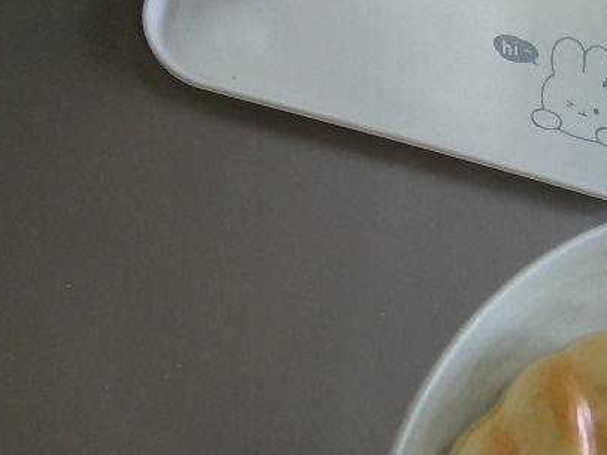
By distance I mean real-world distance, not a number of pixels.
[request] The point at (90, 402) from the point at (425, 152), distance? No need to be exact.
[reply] Close to 21 cm.
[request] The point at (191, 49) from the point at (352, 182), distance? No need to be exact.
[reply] Close to 11 cm.
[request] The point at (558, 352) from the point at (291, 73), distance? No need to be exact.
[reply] Close to 23 cm.
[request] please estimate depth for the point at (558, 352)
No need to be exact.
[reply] 17 cm.
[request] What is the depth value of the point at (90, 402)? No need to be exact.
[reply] 31 cm from the camera.
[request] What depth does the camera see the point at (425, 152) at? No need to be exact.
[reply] 38 cm or so.
